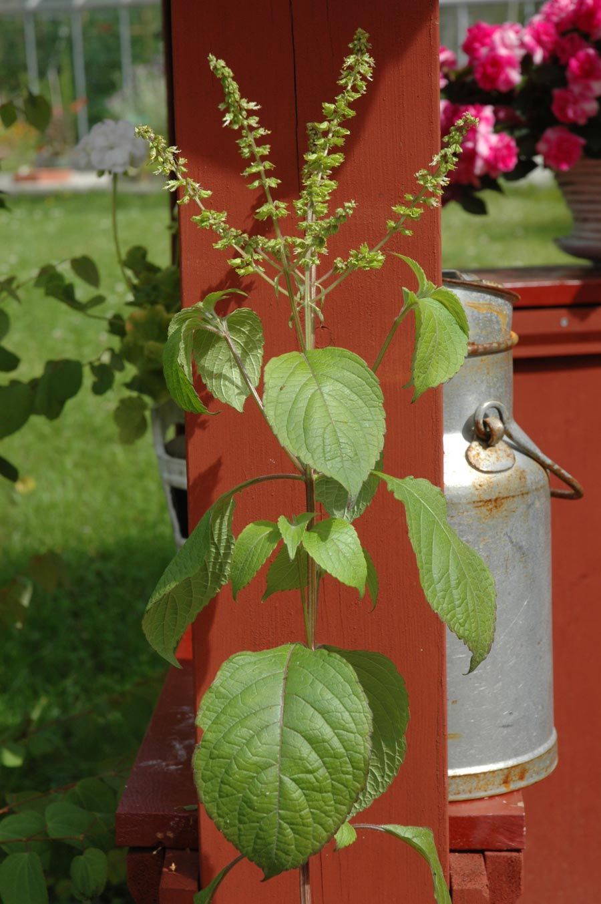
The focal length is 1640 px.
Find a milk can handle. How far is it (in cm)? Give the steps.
Location: (523, 446)
Endpoints: (478, 406), (581, 497)
Size in pixels = √((581 - 478)² + (497 - 406)²) = 137 px
True size ≈ 12.2 cm
Distance = focal length × true size / size in pixels = 1640 × 12.2 / 137 = 146.0 cm
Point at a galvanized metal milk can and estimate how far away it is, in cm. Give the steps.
Location: (513, 557)
Endpoints: (487, 286), (509, 788)
Size in pixels = √((509 - 487)² + (788 - 286)²) = 502 px
True size ≈ 44.5 cm
Distance = focal length × true size / size in pixels = 1640 × 44.5 / 502 = 145.4 cm
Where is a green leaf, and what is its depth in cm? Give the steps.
Location: (282, 752)
Endpoints: (266, 877), (296, 643)
Size in pixels = √((296 - 266)² + (877 - 643)²) = 236 px
True size ≈ 16.2 cm
Distance = focal length × true size / size in pixels = 1640 × 16.2 / 236 = 112.6 cm
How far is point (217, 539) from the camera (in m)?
1.21
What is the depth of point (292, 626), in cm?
133.1
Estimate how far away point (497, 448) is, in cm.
144.5
